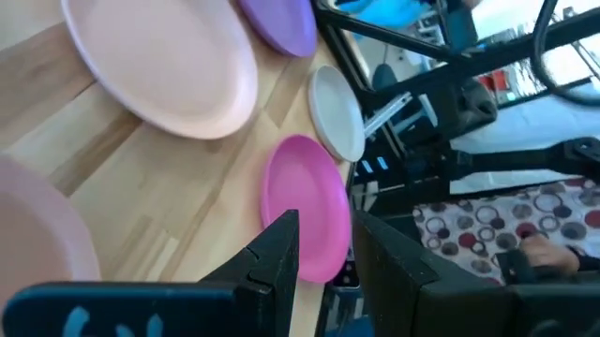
depth of the point at [50, 91]
Options: 0.456 m | 0.211 m
-> 0.211 m
Report the point-to-point distance between the point at [50, 91] and the point at [439, 240].
Options: 1.003 m | 2.206 m | 0.456 m
-> 2.206 m
Please compute the straight-line distance between the point at [451, 108] and the point at [34, 222].
Options: 9.795 m | 20.815 m | 4.609 m | 2.169 m
-> 2.169 m
depth of the point at [34, 222]
Options: 0.029 m | 0.054 m | 0.101 m | 0.188 m
-> 0.188 m
Who is nearer to the camera, the point at [451, 108] or the point at [311, 58]?
Options: the point at [311, 58] | the point at [451, 108]
-> the point at [311, 58]
Give me the depth of the point at [439, 240].
Options: 2.046 m | 0.956 m
-> 2.046 m
Give me the range from the camera to the point at [312, 92].
Options: 0.508 m | 0.185 m | 0.259 m | 0.363 m
-> 0.508 m
What is the distance between the camera and the point at [157, 248]?
Options: 0.063 m | 0.126 m | 0.249 m | 0.032 m
-> 0.249 m
